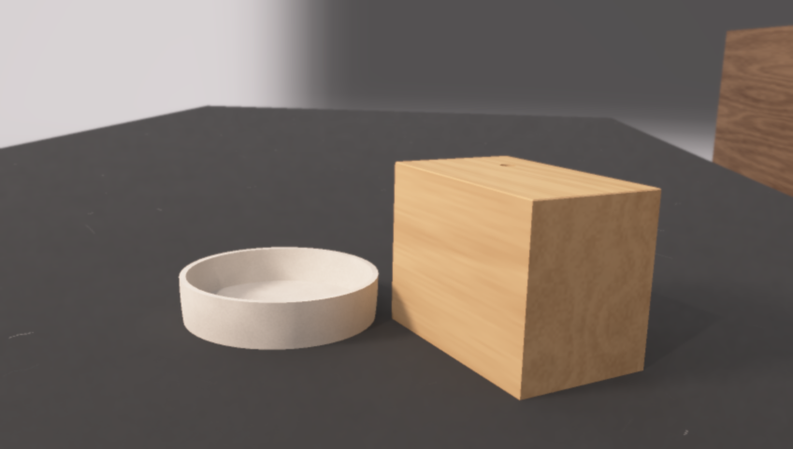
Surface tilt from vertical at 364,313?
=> around 4 deg
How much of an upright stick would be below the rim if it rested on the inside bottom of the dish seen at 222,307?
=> around 17 mm
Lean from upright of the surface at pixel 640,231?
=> around 0 deg
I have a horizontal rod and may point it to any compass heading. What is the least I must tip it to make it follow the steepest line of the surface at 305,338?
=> around 85 deg
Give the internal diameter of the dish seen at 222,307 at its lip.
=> around 88 mm
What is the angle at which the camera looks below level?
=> around 13 deg
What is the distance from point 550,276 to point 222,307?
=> around 139 mm
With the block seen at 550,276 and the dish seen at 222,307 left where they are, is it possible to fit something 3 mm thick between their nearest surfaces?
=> yes
